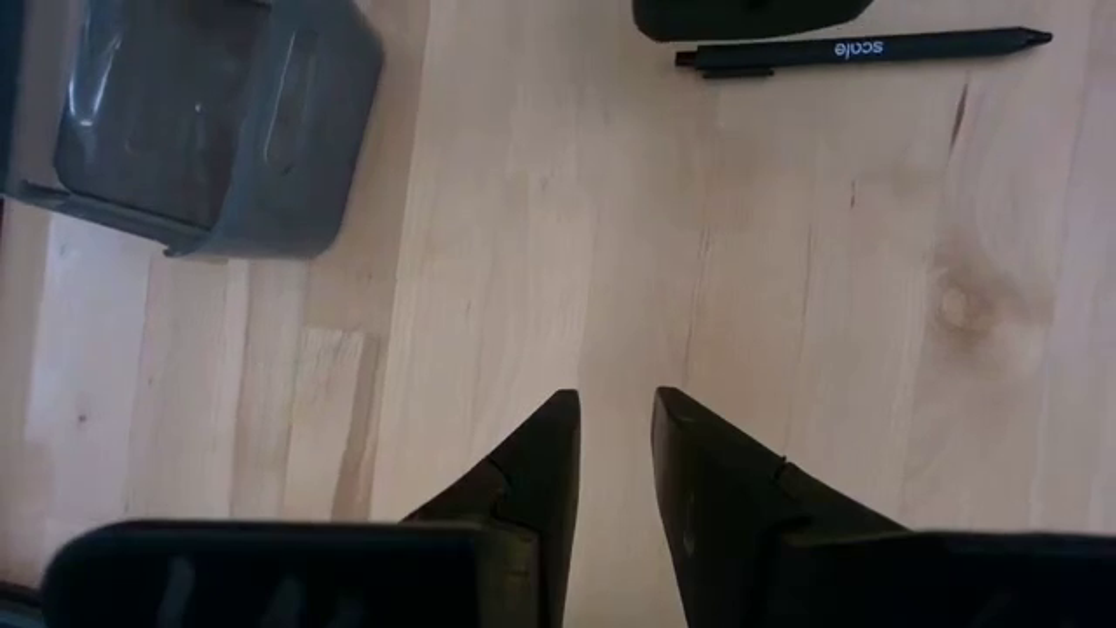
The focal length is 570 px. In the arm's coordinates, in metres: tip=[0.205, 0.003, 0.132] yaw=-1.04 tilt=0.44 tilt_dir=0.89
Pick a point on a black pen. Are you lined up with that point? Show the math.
Black pen: pixel (741, 60)
Going straight down, the gripper lands at: (640, 383)
Offset right in the image ≈ 0.045 m
Offset up in the image ≈ 0.136 m
Image right, in the arm's axes = (cos(yaw), sin(yaw)) = (cos(-1.04), sin(-1.04)) = (0.506, -0.862)
Image up, in the arm's axes = (-sin(yaw), cos(yaw)) = (0.862, 0.506)
Move = offset right · image right + offset up · image up = 0.045 · (0.506, -0.862) + 0.136 · (0.862, 0.506) = (0.140, 0.030) m
New position = tip + move = (0.205, 0.003) + (0.140, 0.030) = (0.345, 0.033) m
Length of the move = √(0.140² + 0.030²) = 0.143 m
Lined up (within 0.02 m)? 0.143 ≥ 0.02, so no
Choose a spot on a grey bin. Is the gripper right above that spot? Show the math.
Grey bin: pixel (187, 103)
Going straight down, the gripper lands at: (640, 383)
Offset right in the image ≈ -0.231 m
Offset up in the image ≈ 0.142 m
Image right, in the arm's axes = (cos(yaw), sin(yaw)) = (cos(-1.04), sin(-1.04)) = (0.506, -0.862)
Image up, in the arm's axes = (-sin(yaw), cos(yaw)) = (0.862, 0.506)
Move = offset right · image right + offset up · image up = -0.231 · (0.506, -0.862) + 0.142 · (0.862, 0.506) = (0.006, 0.271) m
New position = tip + move = (0.205, 0.003) + (0.006, 0.271) = (0.211, 0.274) m
Length of the move = √(0.006² + 0.271²) = 0.271 m
Lined up (within 0.02 m)? 0.271 ≥ 0.02, so no
